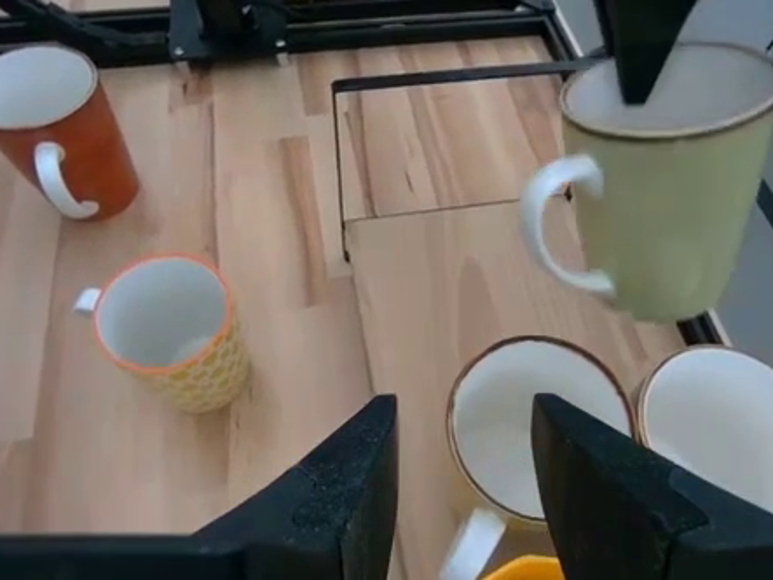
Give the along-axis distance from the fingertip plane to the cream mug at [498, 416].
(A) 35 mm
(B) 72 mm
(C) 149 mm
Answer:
C
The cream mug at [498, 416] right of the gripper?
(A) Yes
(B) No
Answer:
A
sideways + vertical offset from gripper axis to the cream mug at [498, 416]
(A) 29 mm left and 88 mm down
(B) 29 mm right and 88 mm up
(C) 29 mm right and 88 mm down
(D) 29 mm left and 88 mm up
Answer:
C
